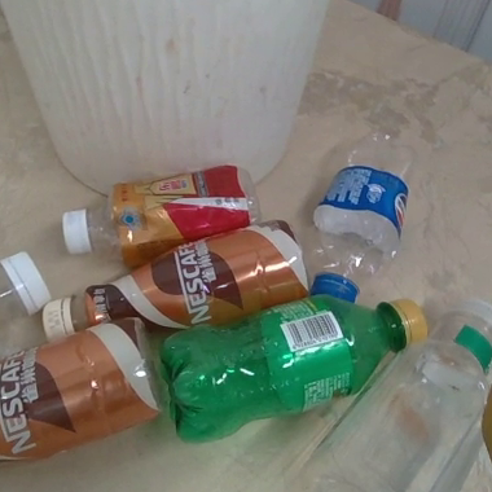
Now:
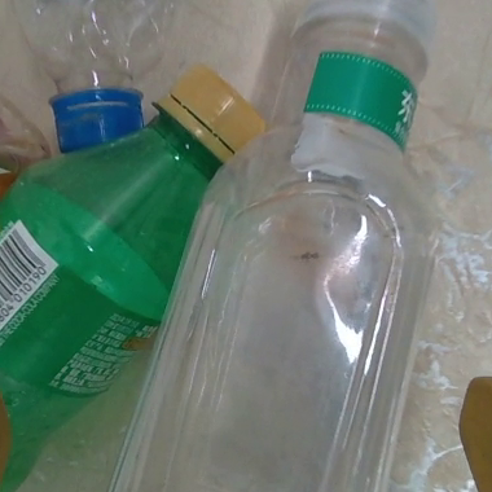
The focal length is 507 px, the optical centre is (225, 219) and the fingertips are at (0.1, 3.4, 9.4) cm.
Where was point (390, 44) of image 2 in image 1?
[490, 334]
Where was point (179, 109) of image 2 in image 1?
[399, 309]
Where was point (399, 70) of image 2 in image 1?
[491, 345]
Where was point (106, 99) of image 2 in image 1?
[346, 285]
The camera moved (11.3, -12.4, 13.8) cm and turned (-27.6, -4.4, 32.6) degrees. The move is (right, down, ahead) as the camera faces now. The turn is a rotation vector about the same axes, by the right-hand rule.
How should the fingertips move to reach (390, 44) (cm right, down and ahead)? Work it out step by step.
In image 1: (490, 334)
Lens distortion: small
With the camera's turn undone = (490, 334) rotated by (27.6, 4.4, -32.6) degrees = (515, -101)
Parallax in y = -101 - 44 = -145 px
Pixels from centre = -101 - 219 = -320 px
Depth = (focal length · move down - pixels from centre · move ahead) / parallax = (507 · (-12.4) - (-320) · 13.8) / (-145) = (-6286.8 - (-4416)) / (-145) = -1870.8 / (-145) = 12.9 cm
Right of the camera = (x - centre x) · depth / focal length = (390 - 225) · 12.9 / 507 = 4.2 cm
Down from the camera = (y - centre y) · depth / focal length = (44 - 219) · 12.9 / 507 = -4.5 cm
Offset = (right, down, depth) - fingertips = (4.2, -4.5, 12.9) - (0.1, 3.4, 9.4) = (4.1, -7.9, 3.5) cm
Would the fingertips close on that exact spot? no
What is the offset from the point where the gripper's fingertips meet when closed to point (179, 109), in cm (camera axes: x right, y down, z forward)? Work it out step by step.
In image 1: (399, 309)
Lens distortion: small
With the camera's turn undone = (399, 309) rotated by (27.6, 4.4, -32.6) degrees = (409, -65)
Parallax in x = 409 - 179 = 230 px
Pixels from centre = 409 - 225 = 184 px
Depth = (focal length · move right - pixels from centre · move ahead) / parallax = (507 · 11.3 - 184 · 13.8) / 230 = (5729.1 - 2539.2) / 230 = 3189.9 / 230 = 13.9 cm
Right of the camera = (x - centre x) · depth / focal length = (179 - 225) · 13.9 / 507 = -1.3 cm
Down from the camera = (y - centre y) · depth / focal length = (109 - 219) · 13.9 / 507 = -3.0 cm
Offset = (right, down, depth) - fingertips = (-1.3, -3.0, 13.9) - (0.1, 3.4, 9.4) = (-1.4, -6.4, 4.5) cm
Would the fingertips close on that exact spot? no
